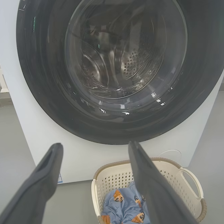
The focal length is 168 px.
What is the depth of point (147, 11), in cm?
37.4
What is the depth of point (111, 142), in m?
0.49
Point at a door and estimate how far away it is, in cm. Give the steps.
Location: (46, 94)
Opposite edges: (22, 72), (221, 72)
Span in pixels = 221 − 22 = 199 px
Real span ≈ 46.3 cm
Depth = focal length × real span / span in pixels = 168 × 46.3 / 199 = 39.1 cm
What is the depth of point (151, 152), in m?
0.59
